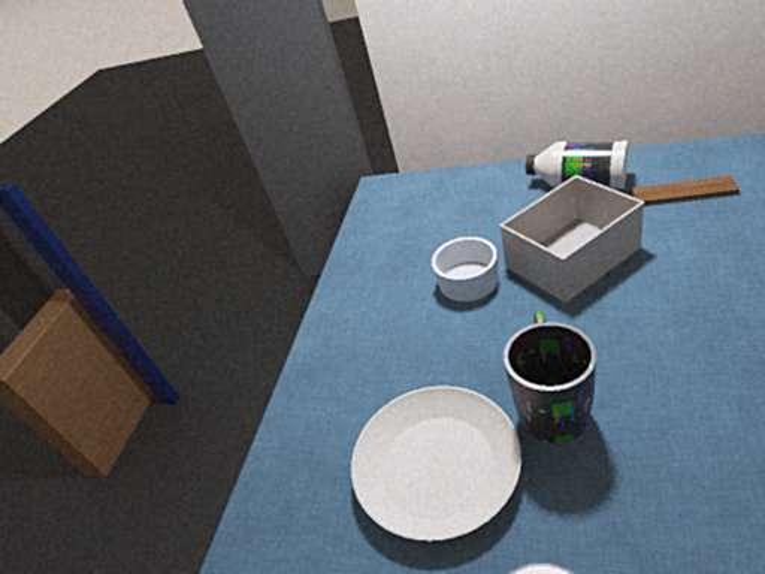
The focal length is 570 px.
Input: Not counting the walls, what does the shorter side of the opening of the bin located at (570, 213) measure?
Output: 9.8cm.
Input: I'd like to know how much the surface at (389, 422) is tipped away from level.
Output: 36°.
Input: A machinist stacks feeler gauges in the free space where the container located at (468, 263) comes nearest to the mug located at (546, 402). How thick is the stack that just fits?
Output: 11.3cm.
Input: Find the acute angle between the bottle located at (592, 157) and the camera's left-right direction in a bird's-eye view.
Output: 24°.
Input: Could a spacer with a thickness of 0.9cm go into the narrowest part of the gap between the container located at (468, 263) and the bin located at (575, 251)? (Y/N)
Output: Y.
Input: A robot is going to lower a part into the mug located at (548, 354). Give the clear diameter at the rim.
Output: 7.2cm.
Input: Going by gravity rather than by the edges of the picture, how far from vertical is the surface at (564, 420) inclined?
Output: 4°.
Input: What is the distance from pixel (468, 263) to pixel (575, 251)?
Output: 16.1cm.
